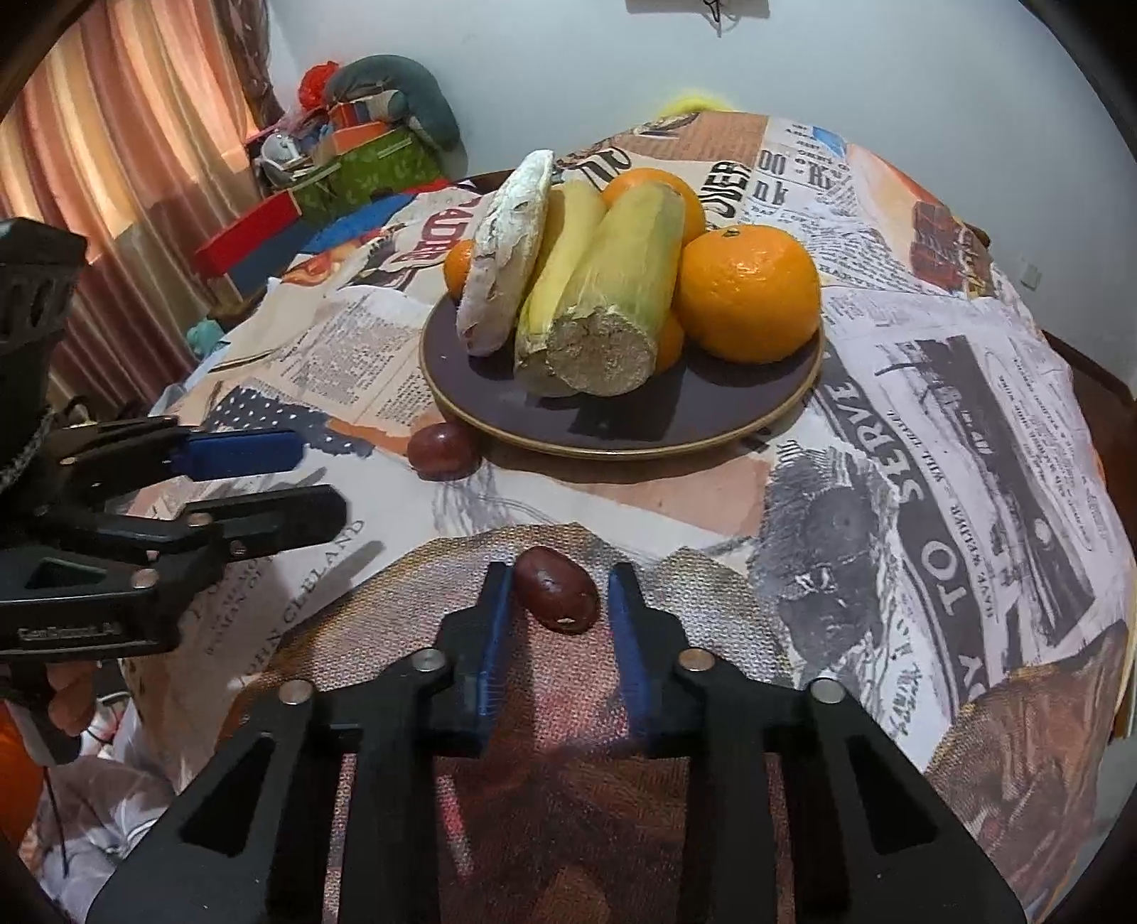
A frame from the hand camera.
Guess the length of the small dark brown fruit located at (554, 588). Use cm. 2.8
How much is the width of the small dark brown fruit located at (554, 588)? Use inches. 0.7
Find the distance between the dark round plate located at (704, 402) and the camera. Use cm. 16.4
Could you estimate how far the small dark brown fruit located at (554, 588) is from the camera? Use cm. 11.7
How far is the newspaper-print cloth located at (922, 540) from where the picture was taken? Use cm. 11.1
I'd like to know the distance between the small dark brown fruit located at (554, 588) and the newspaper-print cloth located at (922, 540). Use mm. 127
